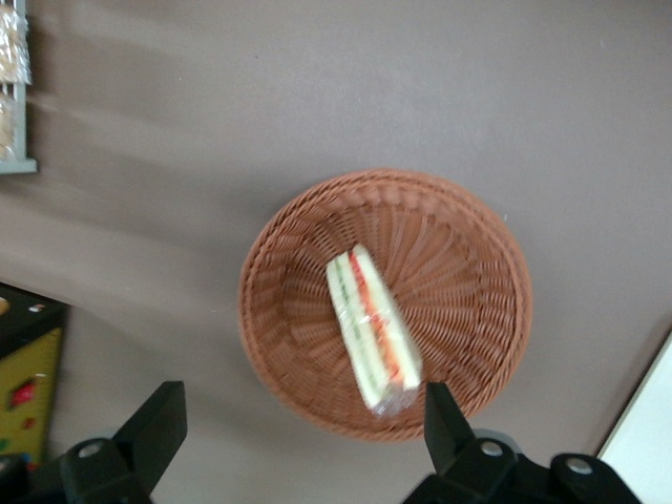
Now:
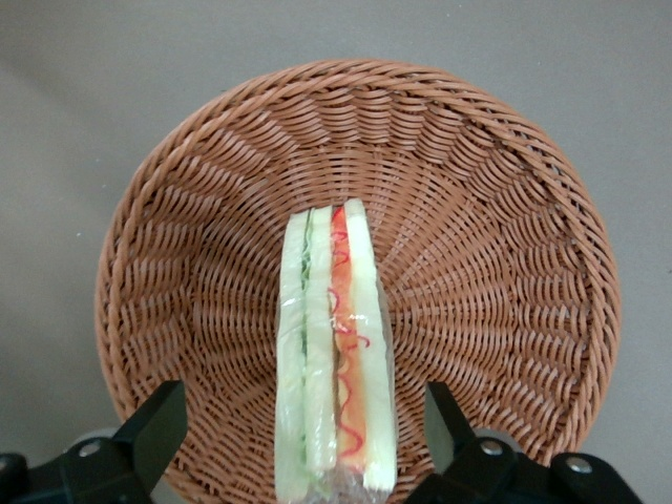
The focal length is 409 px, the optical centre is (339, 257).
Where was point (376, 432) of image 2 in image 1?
[403, 363]
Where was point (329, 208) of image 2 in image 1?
[345, 253]
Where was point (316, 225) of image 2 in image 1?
[342, 266]
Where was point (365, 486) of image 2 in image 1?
[404, 390]
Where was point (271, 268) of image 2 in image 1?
[326, 294]
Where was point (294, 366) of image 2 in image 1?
[356, 346]
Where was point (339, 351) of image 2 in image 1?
[375, 330]
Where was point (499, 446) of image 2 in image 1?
on the gripper
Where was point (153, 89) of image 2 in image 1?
[225, 218]
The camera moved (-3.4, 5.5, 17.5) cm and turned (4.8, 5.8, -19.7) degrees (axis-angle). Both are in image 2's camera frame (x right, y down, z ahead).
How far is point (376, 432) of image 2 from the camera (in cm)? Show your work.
In image 1: (403, 363)
Lens distortion: small
Without the rotation = (403, 363) rotated by (-4.8, -5.8, 19.7) degrees = (317, 408)
Parallax in x = 317 - 376 = -59 px
Pixels from centre = 317 - 339 = -22 px
Depth = (focal length * move right - pixels from centre * move ahead) / parallax = (409 * (-3.4) - (-22) * 17.5) / (-59) = (-1390.6 - (-385)) / (-59) = -1005.6 / (-59) = 17.0 cm
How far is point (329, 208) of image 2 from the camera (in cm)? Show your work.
In image 1: (345, 253)
Lens distortion: small
Without the rotation = (345, 253) rotated by (-4.8, -5.8, 19.7) degrees = (299, 282)
Parallax in y = 282 - 208 = 74 px
Pixels from centre = 282 - 257 = 25 px
Depth = (focal length * move down - pixels from centre * move ahead) / parallax = (409 * 5.5 - 25 * 17.5) / 74 = (2249.5 - 437.5) / 74 = 1812 / 74 = 24.5 cm
